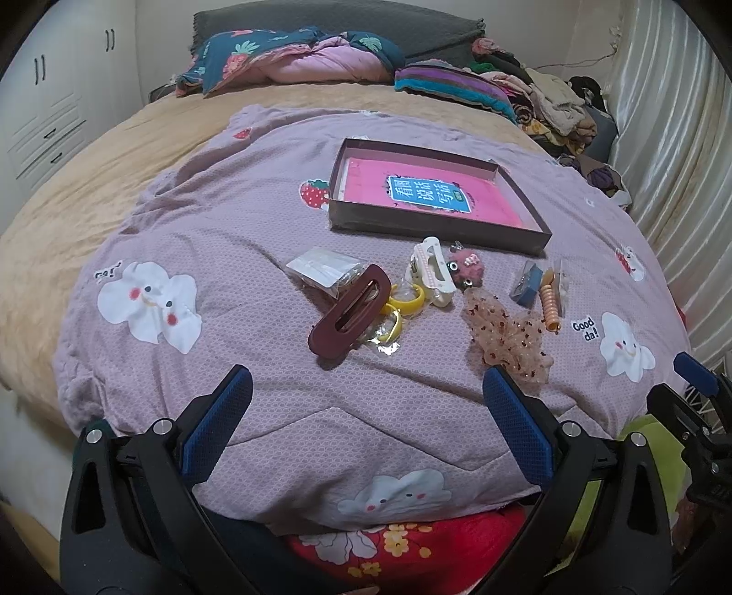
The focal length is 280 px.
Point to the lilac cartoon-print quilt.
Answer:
(238, 284)

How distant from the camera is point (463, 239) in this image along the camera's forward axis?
0.34m

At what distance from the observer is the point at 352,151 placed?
0.46m

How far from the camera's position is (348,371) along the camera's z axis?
0.719 ft

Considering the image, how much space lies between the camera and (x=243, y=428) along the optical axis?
18.3cm

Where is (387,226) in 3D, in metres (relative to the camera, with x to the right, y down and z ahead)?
(0.026, -0.075, 0.322)

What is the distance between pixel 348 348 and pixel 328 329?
0.086 ft

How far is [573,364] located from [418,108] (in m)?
0.93

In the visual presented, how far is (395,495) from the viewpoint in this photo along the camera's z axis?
0.637 ft

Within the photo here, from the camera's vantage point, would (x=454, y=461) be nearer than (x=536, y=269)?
Yes

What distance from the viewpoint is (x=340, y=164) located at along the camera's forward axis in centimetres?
40.6

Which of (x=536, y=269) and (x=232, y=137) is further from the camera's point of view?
(x=232, y=137)

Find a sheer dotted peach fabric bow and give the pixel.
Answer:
(508, 332)

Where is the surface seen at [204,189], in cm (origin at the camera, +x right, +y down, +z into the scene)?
(-24.3, -15.4, 35.6)

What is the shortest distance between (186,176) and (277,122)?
0.28 metres

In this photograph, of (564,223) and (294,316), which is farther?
(564,223)

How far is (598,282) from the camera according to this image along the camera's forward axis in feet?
1.06

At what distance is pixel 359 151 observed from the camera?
0.46 metres

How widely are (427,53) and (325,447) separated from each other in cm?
225.7

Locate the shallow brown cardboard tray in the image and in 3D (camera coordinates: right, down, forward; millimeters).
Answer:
(441, 232), at (92, -71, 327)
